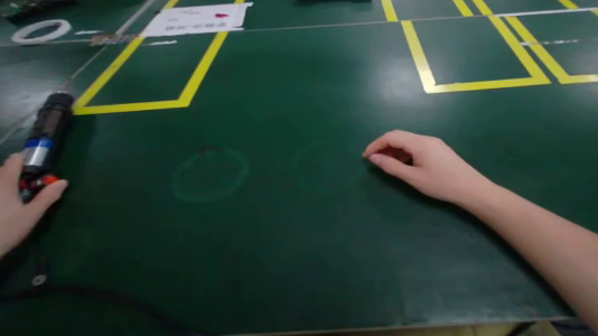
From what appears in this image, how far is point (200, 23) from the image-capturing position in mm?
755

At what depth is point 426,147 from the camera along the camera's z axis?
0.353 meters

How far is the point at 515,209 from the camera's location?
0.305 metres

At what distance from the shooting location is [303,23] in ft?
2.246

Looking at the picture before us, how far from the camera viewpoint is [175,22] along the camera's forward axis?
2.537ft

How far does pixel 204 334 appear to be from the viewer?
379mm
